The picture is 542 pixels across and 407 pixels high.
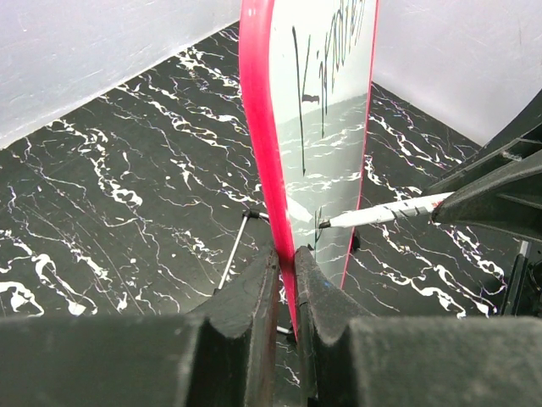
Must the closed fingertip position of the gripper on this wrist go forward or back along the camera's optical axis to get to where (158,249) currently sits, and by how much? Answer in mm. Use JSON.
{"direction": "forward", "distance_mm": 329}

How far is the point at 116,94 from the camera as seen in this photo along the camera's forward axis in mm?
618

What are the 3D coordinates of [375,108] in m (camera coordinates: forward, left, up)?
(0.721, -0.210, 0.189)

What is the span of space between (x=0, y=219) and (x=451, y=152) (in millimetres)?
728

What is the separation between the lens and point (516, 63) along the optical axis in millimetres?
623

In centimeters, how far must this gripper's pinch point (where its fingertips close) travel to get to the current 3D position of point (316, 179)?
3.4

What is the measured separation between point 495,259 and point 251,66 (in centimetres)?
61.9

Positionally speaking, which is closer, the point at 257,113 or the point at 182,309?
the point at 257,113

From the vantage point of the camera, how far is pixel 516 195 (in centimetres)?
20.2

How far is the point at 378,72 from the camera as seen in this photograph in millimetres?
790

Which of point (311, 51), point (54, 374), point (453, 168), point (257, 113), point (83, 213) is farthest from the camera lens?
point (453, 168)

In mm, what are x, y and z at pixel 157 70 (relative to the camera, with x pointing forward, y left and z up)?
(669, 202, 238)

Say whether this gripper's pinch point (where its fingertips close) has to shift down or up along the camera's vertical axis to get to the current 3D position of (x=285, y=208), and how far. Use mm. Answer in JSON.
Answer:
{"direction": "up", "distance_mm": 18}

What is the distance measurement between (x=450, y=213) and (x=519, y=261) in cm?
46.8

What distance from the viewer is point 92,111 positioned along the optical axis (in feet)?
1.930

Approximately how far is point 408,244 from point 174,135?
40.3 centimetres

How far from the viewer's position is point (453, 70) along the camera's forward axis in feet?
2.286

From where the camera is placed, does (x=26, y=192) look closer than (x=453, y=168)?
Yes

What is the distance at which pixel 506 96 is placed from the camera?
666 mm

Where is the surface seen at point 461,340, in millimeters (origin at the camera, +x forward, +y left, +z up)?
(31, -17, -12)

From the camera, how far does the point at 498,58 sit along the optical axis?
0.636 metres

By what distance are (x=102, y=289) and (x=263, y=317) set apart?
1.370ft

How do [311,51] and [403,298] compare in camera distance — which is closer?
[311,51]

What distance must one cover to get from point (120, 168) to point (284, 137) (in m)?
0.486

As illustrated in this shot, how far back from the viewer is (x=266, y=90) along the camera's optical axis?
8.1 centimetres

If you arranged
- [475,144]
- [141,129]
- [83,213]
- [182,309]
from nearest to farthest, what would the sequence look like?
[182,309] < [83,213] < [141,129] < [475,144]

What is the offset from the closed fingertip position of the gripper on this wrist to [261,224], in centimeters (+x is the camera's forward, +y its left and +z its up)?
(37.8, 1.9, -1.1)
